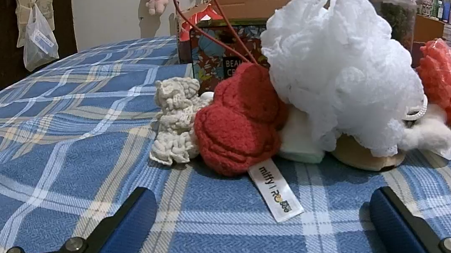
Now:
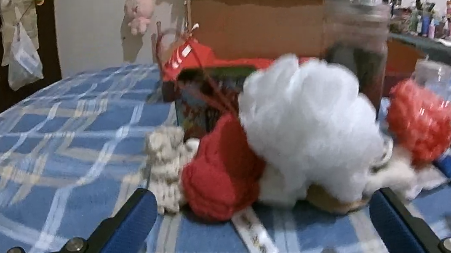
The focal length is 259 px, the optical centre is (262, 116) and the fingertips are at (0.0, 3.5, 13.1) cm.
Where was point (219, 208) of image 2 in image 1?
[236, 157]
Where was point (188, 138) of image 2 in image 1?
[204, 91]
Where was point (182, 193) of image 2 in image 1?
[194, 143]
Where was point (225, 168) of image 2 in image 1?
[244, 113]
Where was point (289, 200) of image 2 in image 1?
[316, 151]
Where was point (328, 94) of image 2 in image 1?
[362, 23]
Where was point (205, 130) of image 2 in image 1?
[223, 78]
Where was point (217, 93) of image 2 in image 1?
[237, 39]
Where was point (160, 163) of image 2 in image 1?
[171, 111]
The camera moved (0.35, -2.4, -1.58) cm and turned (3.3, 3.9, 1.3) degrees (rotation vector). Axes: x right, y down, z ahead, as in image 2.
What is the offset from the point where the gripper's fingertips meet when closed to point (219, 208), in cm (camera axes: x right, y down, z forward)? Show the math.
Same point in image 1: (236, 157)
Lens distortion: too large to triangulate
Estimated depth ≈ 13.6 cm
Right of the camera ≈ -2.4 cm
Down from the camera ≈ 5.1 cm
From the fingertips = (right, down, depth) − fingertips = (-2.4, 5.1, 13.6) − (0.0, 3.5, 13.1) = (-2.4, 1.6, 0.5) cm
Between the fingers? maybe
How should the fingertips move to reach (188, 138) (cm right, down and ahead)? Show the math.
Same point in image 1: (204, 91)
Lens distortion: small
Without the rotation = (204, 91) rotated by (-3.3, -3.9, -1.3) degrees = (185, 107)
Parallax in y = 107 − 138 = -31 px
Pixels from centre = 107 − 116 = -9 px
Depth = (focal length × move down − pixels from centre × move ahead) ÷ parallax = (259 × (-2.4) − (-9) × (-1.58)) ÷ (-31) = (-621.6 − 14.22) ÷ (-31) = -635.82 ÷ (-31) = 20.5 cm
Right of the camera ≈ -6.0 cm
Down from the camera ≈ 1.8 cm
From the fingertips = (right, down, depth) − fingertips = (-6.0, 1.8, 20.5) − (0.0, 3.5, 13.1) = (-6.0, -1.7, 7.4) cm
Between the fingers? no
